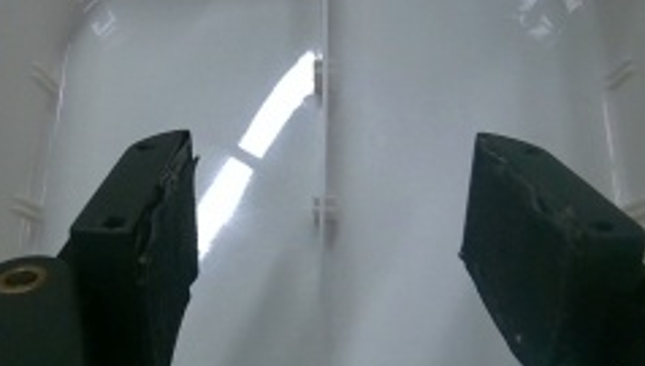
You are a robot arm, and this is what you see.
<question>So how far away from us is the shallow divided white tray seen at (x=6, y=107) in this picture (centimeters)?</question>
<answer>14.9 cm</answer>
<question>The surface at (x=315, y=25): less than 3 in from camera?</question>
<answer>no</answer>
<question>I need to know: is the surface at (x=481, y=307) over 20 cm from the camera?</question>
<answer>no</answer>
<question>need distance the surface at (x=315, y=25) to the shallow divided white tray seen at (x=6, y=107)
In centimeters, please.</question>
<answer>8.9 cm</answer>
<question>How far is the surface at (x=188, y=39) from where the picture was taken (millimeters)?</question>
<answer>177 mm</answer>
